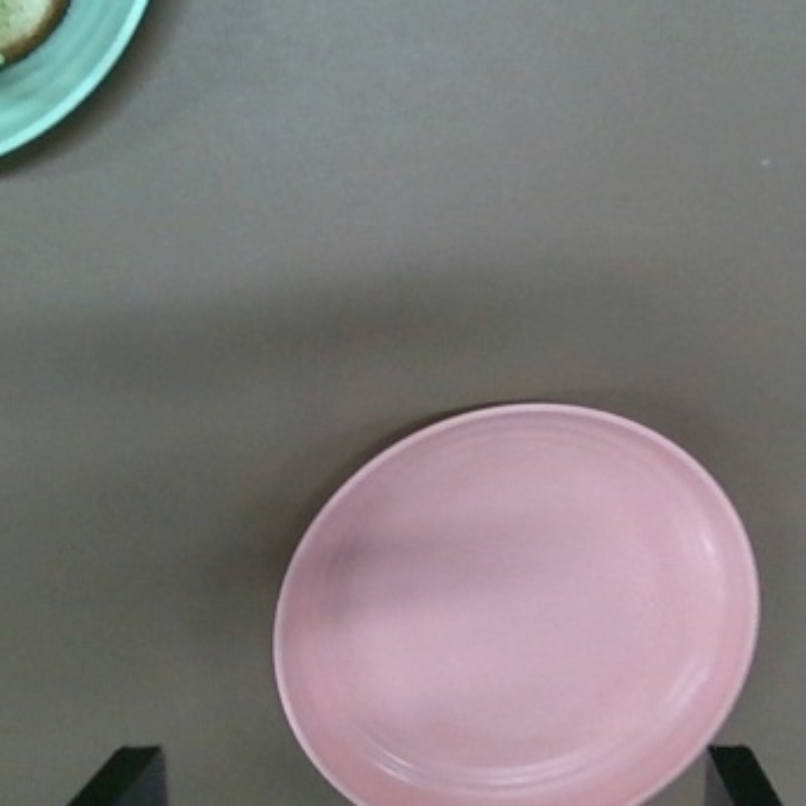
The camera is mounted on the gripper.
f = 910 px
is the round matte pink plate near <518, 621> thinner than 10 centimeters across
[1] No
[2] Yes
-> 1
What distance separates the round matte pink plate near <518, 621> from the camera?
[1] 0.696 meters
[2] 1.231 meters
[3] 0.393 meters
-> 3
